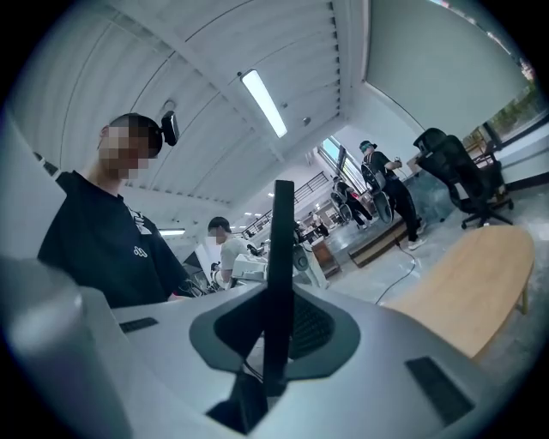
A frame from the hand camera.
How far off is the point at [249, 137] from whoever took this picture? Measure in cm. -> I'd estimate 203.7 cm.
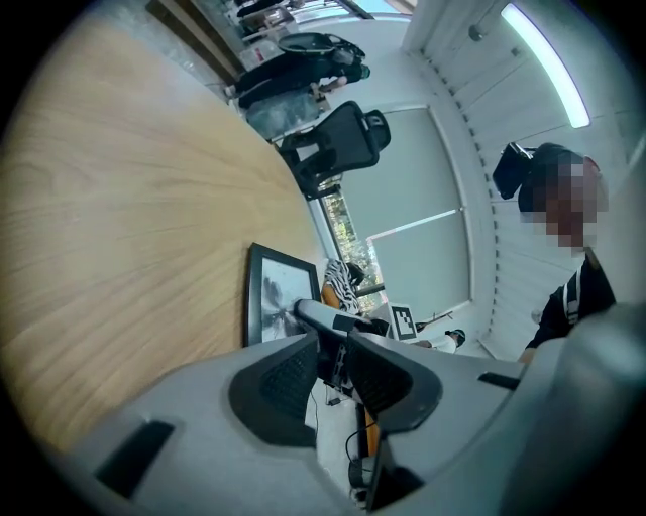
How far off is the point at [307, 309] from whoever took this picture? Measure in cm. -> I'd estimate 19.0 cm.
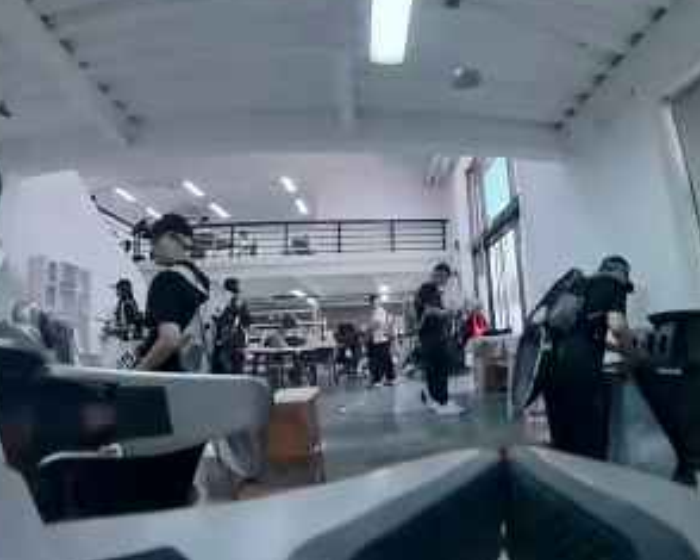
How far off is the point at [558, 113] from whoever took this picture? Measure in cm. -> I'd estimate 258.5 cm.
